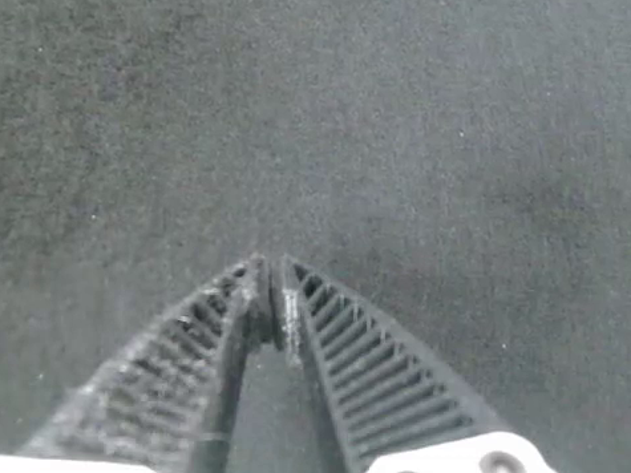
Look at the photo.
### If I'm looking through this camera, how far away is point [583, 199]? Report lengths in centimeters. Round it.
The camera is 20 centimeters from point [583, 199].

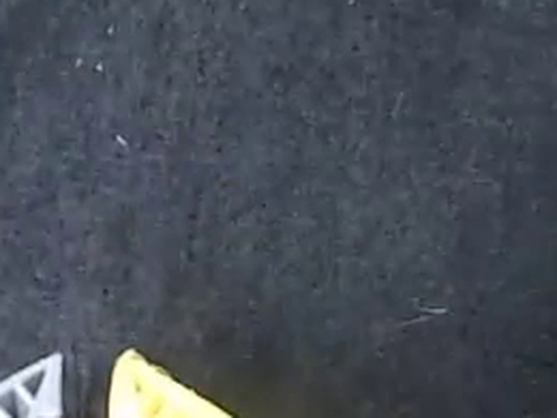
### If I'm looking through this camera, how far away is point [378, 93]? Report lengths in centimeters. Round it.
The camera is 15 centimeters from point [378, 93].

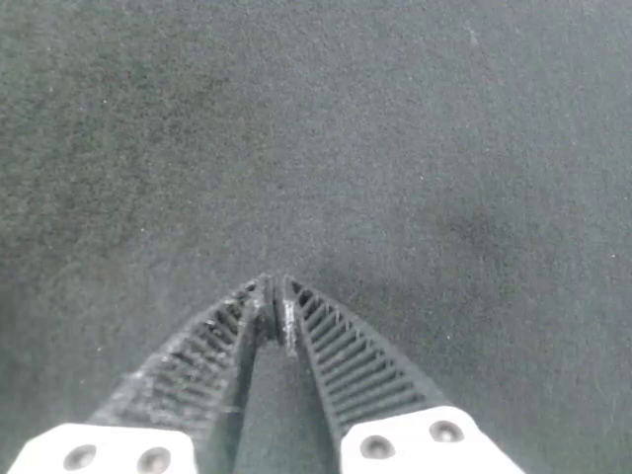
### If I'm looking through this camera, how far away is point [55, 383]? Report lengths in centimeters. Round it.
The camera is 14 centimeters from point [55, 383].

